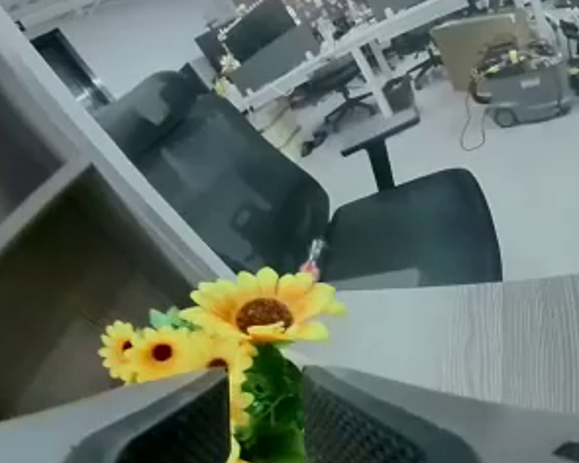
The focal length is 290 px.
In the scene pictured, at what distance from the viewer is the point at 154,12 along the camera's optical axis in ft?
8.860

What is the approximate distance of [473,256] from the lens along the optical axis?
49.7 centimetres

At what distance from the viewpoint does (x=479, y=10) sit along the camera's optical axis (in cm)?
132.1

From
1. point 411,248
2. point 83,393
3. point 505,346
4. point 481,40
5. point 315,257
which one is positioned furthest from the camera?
point 481,40

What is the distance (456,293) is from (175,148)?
64.0 centimetres

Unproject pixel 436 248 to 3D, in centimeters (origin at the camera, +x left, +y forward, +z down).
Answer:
(-29.1, 55.8, 3.3)

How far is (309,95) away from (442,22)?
1114mm

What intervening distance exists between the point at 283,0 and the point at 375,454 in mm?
1966

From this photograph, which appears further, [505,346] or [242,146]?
[242,146]

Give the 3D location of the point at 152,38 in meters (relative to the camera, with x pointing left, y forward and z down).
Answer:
(1.481, 2.699, -2.130)

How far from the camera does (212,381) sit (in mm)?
94

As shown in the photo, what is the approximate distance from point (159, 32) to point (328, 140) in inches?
92.35

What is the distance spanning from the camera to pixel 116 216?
25.1 cm

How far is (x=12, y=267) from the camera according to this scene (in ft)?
0.640

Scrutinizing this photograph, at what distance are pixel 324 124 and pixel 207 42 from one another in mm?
1634

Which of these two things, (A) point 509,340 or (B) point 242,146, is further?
(B) point 242,146

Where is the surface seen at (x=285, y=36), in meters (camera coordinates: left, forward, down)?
(0.011, 1.572, -1.164)

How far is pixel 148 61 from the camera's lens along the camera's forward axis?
2.685m

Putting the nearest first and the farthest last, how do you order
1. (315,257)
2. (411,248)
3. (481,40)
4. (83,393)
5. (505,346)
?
(505,346) < (83,393) < (411,248) < (315,257) < (481,40)

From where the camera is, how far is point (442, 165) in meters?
1.345

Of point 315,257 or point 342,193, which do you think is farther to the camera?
point 342,193

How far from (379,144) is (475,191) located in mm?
254

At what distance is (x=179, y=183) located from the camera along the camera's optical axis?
24.21 inches
